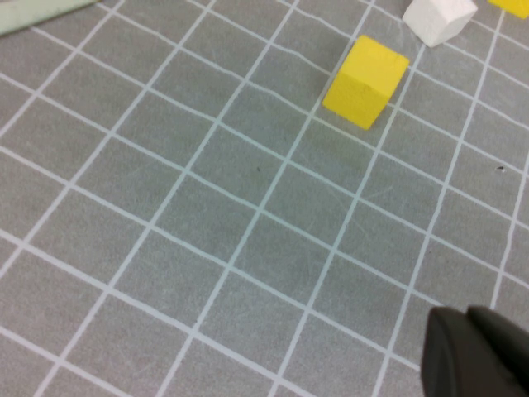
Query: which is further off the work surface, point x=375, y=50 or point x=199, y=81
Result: point x=375, y=50
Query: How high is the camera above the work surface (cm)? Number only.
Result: 26
